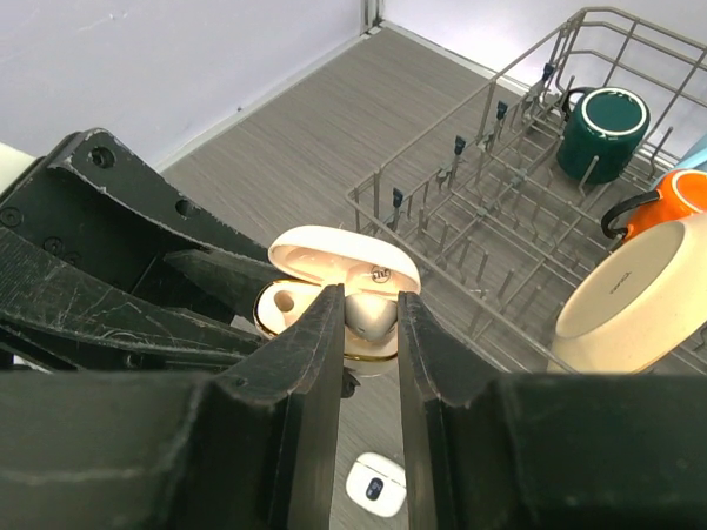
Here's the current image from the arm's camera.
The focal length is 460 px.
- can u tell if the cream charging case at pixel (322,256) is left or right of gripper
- Left, judging by the image.
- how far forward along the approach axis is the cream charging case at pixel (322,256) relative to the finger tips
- Estimated 1.6 cm.
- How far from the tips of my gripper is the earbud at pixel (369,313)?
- Around 0.5 cm to the earbud at pixel (369,313).
